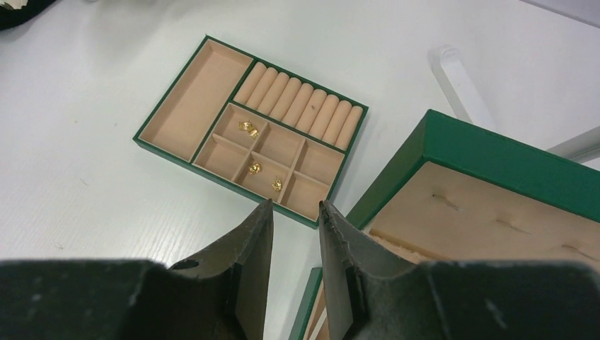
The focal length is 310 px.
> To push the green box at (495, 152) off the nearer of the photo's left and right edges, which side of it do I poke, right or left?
Left
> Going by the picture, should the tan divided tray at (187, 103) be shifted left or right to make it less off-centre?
Right
